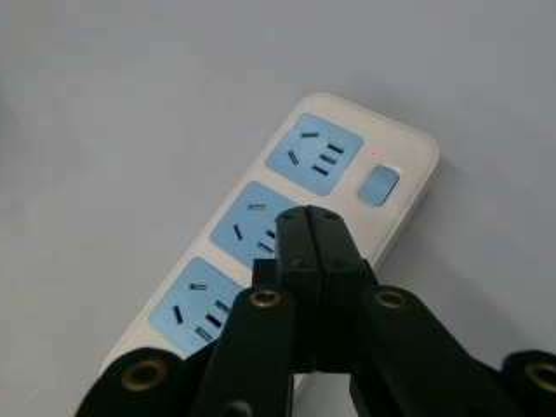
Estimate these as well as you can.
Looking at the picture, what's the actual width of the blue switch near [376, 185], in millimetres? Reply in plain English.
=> The real width of the blue switch near [376, 185] is roughly 11 millimetres.
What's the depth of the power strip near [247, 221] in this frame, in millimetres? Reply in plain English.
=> The power strip near [247, 221] sits 164 millimetres from the camera.
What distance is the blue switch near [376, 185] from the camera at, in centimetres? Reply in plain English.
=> The blue switch near [376, 185] lies at roughly 15.8 centimetres from the camera.
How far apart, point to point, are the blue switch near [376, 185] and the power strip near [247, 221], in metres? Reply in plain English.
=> The Euclidean distance from the blue switch near [376, 185] to the power strip near [247, 221] measures 0.057 metres.
